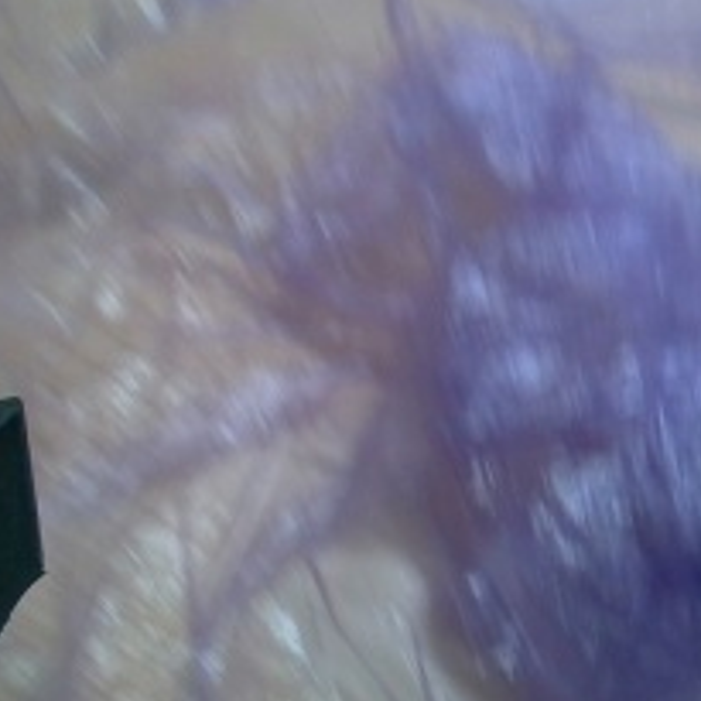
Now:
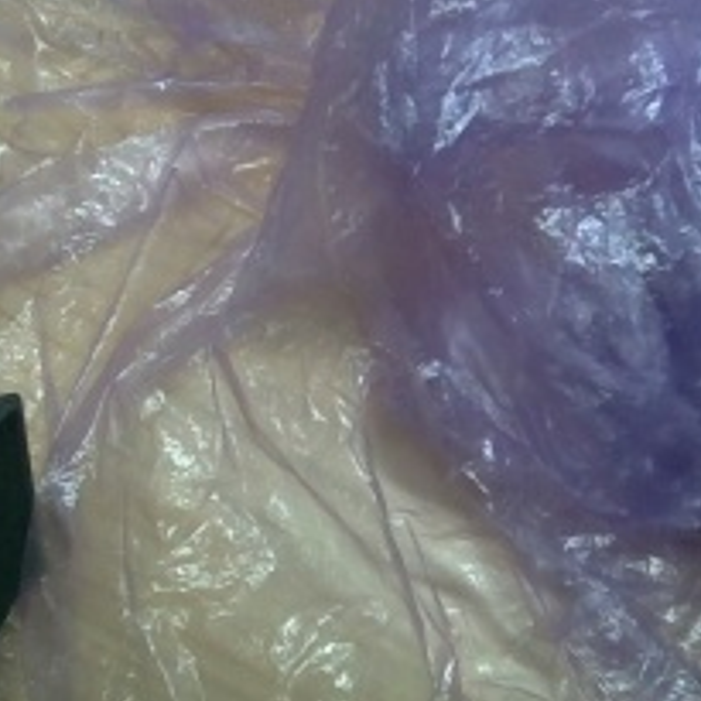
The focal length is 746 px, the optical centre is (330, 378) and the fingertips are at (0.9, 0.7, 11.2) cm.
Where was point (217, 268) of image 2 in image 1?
[314, 489]
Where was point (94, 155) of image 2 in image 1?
[225, 382]
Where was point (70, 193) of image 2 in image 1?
[206, 413]
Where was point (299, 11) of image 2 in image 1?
[385, 276]
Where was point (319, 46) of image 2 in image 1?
[398, 310]
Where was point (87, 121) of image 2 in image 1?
[220, 353]
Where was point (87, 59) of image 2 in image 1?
[221, 300]
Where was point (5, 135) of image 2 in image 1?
[157, 362]
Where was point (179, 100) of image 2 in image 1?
[291, 339]
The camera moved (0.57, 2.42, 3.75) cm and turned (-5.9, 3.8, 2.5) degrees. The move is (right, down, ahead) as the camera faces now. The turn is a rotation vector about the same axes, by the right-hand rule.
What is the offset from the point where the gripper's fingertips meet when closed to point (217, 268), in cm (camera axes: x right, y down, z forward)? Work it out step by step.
Match in image 1: (314, 489)
Lens distortion: small
Without the rotation = (314, 489) rotated by (5.9, -3.8, -2.5) degrees = (268, 413)
Parallax in y = 413 - 268 = 145 px
Pixels from centre = 413 - 378 = 35 px
Depth = (focal length * move down - pixels from centre * move ahead) / parallax = (746 * 2.42 - 35 * 3.75) / 145 = (1805.32 - 131.25) / 145 = 1674.07 / 145 = 11.5 cm
Right of the camera = (x - centre x) * depth / focal length = (217 - 330) * 11.5 / 746 = -1.7 cm
Down from the camera = (y - centre y) * depth / focal length = (268 - 378) * 11.5 / 746 = -1.7 cm
From the fingertips = (right, down, depth) - fingertips = (-1.7, -1.7, 11.5) - (0.9, 0.7, 11.2) = (-2.6, -2.4, 0.3) cm
Between the fingers? no
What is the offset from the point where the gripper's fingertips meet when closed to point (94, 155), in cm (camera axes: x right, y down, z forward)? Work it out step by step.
Match in image 1: (225, 382)
Lens distortion: small
Without the rotation = (225, 382) rotated by (5.9, -3.8, -2.5) degrees = (172, 310)
Parallax in y = 310 - 155 = 155 px
Pixels from centre = 310 - 378 = -68 px
Depth = (focal length * move down - pixels from centre * move ahead) / parallax = (746 * 2.42 - (-68) * 3.75) / 155 = (1805.32 - (-255)) / 155 = 2060.32 / 155 = 13.3 cm
Right of the camera = (x - centre x) * depth / focal length = (94 - 330) * 13.3 / 746 = -4.2 cm
Down from the camera = (y - centre y) * depth / focal length = (155 - 378) * 13.3 / 746 = -4.0 cm
From the fingertips = (right, down, depth) - fingertips = (-4.2, -4.0, 13.3) - (0.9, 0.7, 11.2) = (-5.1, -4.7, 2.1) cm
Between the fingers? no
